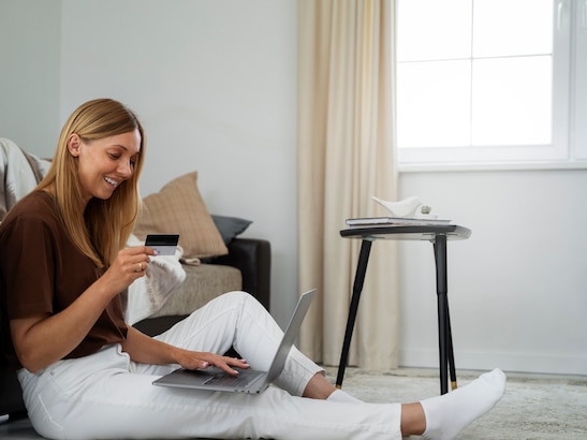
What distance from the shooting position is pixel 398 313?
3205mm

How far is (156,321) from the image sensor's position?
2497 millimetres

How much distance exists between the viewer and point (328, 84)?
130 inches

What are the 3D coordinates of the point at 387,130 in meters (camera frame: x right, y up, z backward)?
(0.42, 0.40, -3.21)

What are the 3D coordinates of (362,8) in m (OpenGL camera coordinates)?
(0.31, 0.96, -3.25)

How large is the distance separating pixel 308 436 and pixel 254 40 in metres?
2.49

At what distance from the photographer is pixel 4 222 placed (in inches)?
58.2

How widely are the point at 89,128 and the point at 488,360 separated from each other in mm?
2230

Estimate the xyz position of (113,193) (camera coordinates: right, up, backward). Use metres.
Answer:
(-0.42, 0.06, -1.67)

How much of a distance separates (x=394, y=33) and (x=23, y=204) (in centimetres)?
222

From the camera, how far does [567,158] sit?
3152 millimetres

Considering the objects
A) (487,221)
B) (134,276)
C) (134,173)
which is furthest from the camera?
(487,221)

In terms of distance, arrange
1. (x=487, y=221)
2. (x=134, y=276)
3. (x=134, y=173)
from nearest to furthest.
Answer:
(x=134, y=276), (x=134, y=173), (x=487, y=221)

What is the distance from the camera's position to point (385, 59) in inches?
127

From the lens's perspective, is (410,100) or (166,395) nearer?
(166,395)

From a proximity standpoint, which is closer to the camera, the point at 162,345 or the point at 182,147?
the point at 162,345

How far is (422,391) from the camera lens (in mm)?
2617

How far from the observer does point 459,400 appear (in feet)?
4.83

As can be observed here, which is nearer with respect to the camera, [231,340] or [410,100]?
[231,340]

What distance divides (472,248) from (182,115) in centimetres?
156

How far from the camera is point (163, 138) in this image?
364 centimetres

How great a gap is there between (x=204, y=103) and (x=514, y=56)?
1490 mm

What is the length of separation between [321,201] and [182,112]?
2.85 ft
